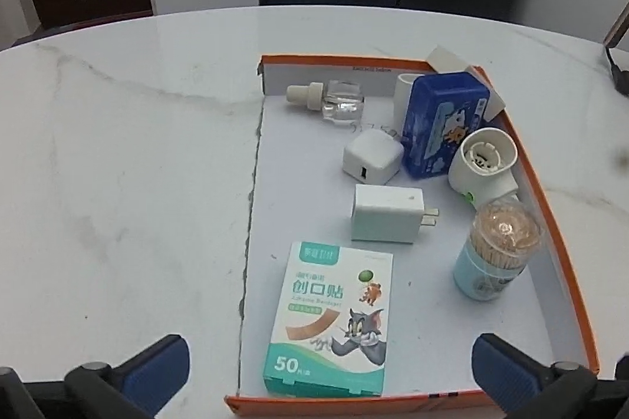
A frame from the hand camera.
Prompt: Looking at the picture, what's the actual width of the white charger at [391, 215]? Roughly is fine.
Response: 4 centimeters.

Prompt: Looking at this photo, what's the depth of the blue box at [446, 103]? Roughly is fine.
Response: 32 centimeters.

